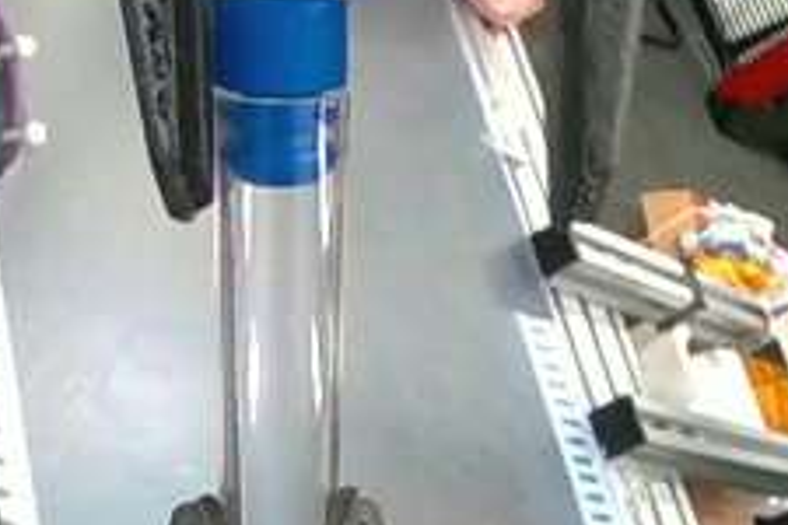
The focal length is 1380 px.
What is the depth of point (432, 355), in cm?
65.8
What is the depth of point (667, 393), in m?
0.819
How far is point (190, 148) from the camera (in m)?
0.125
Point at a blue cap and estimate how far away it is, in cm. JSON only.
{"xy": [278, 43], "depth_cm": 12.5}
